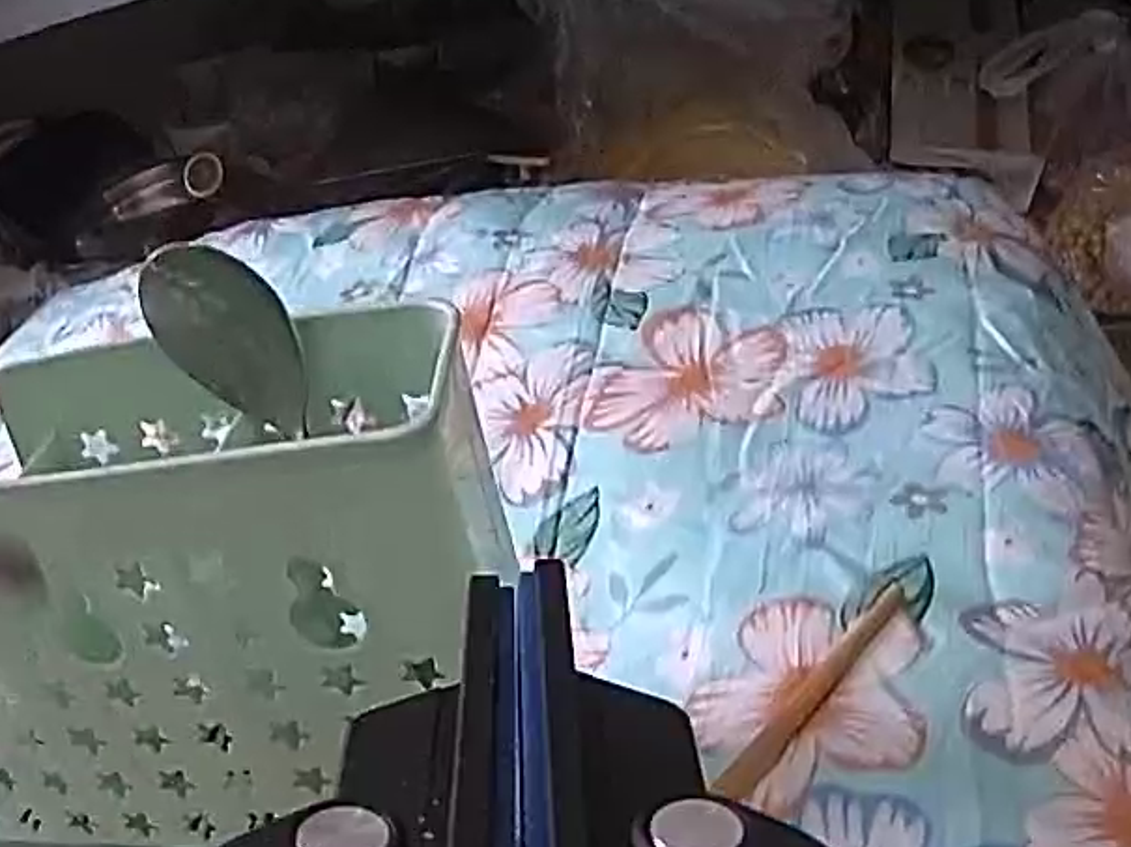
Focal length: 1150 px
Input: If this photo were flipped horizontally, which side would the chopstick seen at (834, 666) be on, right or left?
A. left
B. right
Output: A
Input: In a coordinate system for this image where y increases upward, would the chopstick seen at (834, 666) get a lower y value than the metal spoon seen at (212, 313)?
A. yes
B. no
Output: A
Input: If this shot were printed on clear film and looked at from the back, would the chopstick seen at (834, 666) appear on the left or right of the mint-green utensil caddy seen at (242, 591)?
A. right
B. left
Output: B
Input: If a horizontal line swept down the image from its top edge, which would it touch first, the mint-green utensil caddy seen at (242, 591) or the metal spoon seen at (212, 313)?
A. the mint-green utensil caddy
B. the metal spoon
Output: B
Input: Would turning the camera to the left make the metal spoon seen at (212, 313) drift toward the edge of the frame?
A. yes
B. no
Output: B
